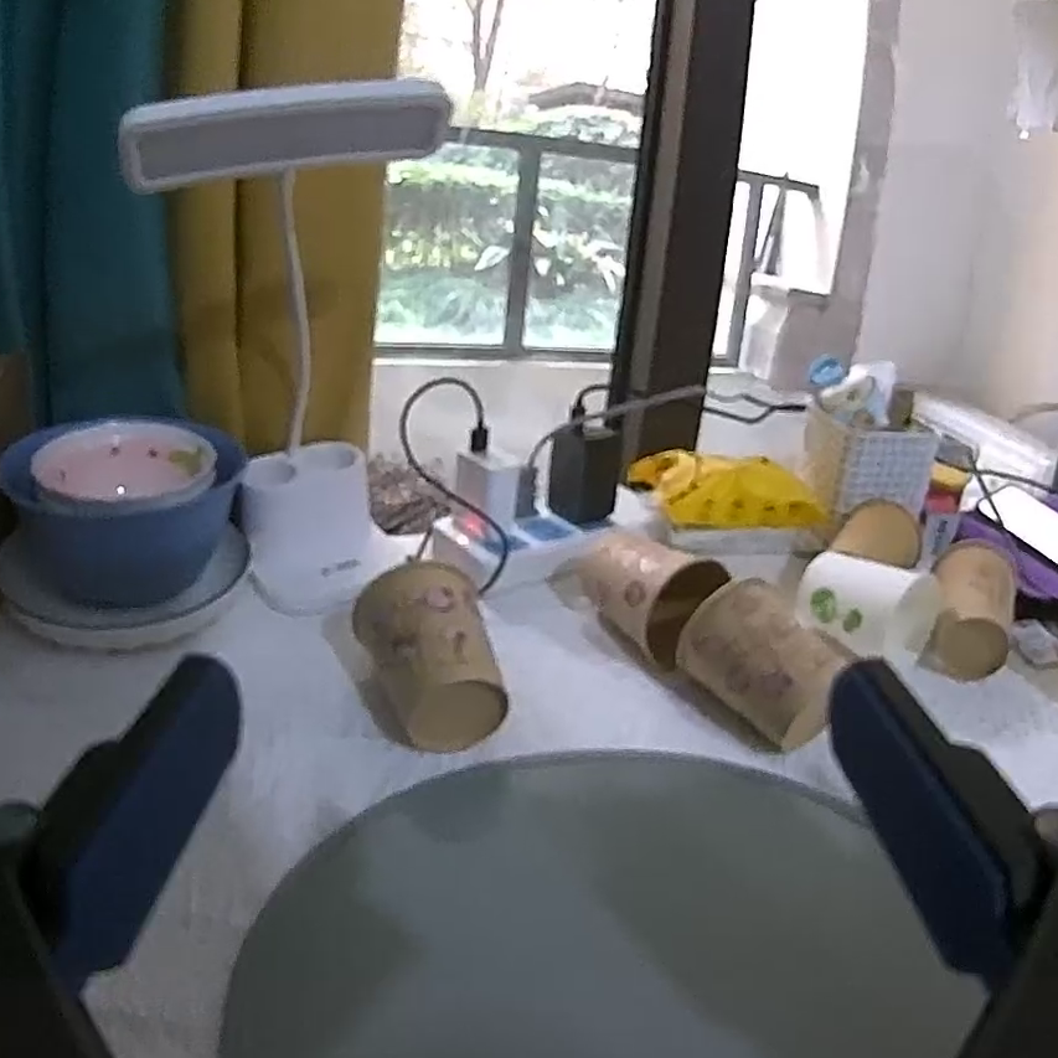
> closer one? the brown cup at 431,657 / the white cup at 867,602
Format: JSON
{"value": "brown cup"}
> closer one? the desk lamp / the round grey disc
Format: JSON
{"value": "round grey disc"}
> How long would the brown cup at 431,657 be if I held it up to a ruler, in mm? Format: JSON
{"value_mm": 101}
